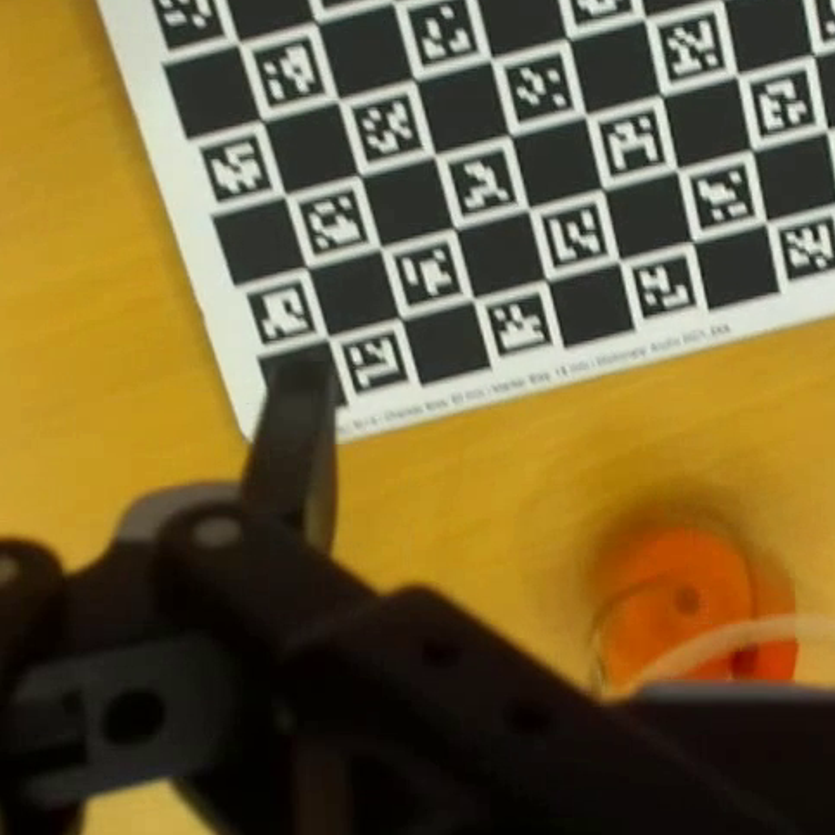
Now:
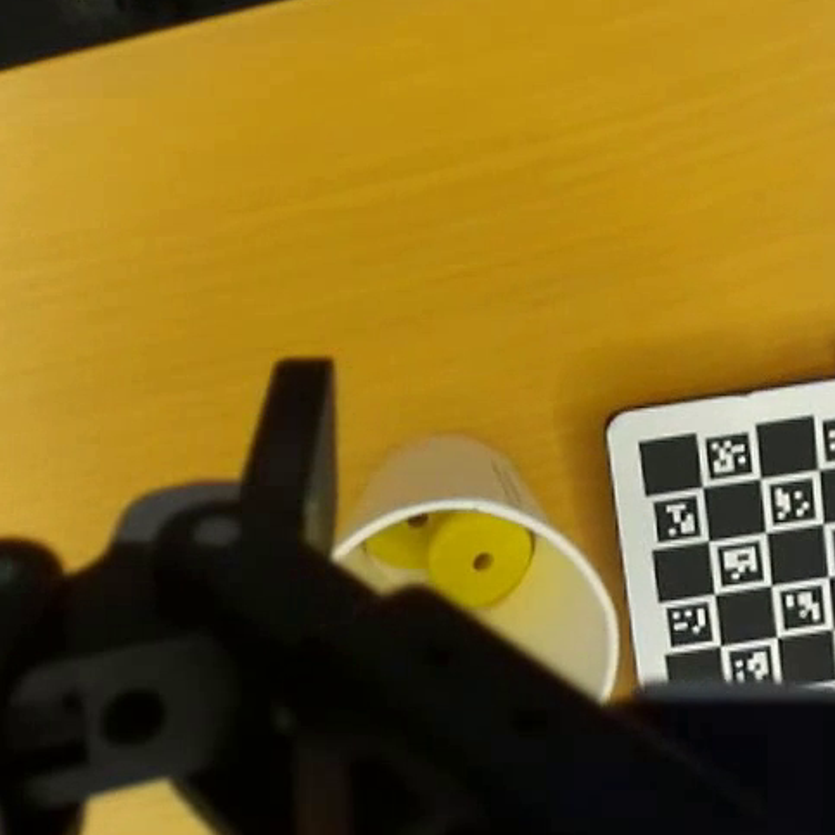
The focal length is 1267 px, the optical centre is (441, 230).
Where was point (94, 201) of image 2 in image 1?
out of view
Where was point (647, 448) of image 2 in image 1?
out of view
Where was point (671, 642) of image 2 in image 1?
[169, 49]
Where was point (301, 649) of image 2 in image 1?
on the gripper
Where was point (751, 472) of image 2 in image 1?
out of view
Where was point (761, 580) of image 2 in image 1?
out of view
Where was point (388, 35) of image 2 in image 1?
out of view
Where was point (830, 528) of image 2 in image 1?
out of view
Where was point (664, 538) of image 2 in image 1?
out of view
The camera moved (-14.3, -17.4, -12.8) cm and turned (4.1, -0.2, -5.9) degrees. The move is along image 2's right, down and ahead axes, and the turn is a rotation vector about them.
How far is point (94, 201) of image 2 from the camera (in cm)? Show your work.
In image 1: out of view, so can't triangulate
Depth by eye ~ 43.8 cm
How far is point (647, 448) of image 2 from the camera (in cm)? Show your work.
In image 1: out of view, so can't triangulate
Depth by eye ~ 43.1 cm
